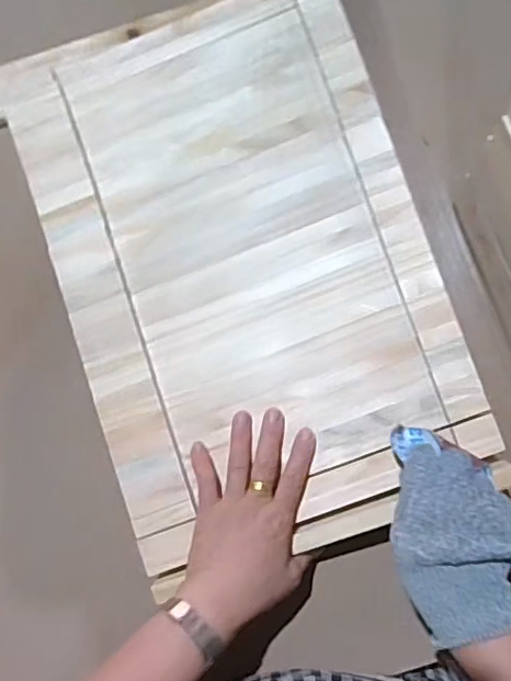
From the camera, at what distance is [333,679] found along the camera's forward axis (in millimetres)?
418

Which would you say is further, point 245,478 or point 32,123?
point 32,123

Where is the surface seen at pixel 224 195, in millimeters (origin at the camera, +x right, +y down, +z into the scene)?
(-26, -121, 550)

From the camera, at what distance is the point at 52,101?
22.58 inches

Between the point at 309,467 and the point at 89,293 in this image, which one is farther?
the point at 89,293

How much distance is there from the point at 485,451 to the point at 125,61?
45.2 centimetres

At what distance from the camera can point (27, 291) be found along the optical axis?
0.575 m

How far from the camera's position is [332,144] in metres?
0.532

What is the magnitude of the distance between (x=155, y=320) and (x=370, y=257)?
0.617 feet

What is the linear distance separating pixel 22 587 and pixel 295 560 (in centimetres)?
24.9

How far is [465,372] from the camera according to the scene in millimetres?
471

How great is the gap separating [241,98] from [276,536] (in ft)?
1.226

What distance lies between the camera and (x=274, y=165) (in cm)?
54.5

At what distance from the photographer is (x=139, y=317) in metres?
0.533

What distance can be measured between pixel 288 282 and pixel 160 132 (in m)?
0.174

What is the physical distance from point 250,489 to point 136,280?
0.205 m

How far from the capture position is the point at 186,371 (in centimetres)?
52.0

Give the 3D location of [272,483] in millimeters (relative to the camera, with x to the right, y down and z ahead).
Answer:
(14, 114, 473)

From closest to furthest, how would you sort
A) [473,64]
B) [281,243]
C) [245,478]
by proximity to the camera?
[245,478]
[281,243]
[473,64]

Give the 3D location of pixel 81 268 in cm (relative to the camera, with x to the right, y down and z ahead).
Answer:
(-14.6, -5.8, 54.0)

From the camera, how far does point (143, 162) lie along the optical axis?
561 millimetres

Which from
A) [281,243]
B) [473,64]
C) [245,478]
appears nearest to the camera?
[245,478]
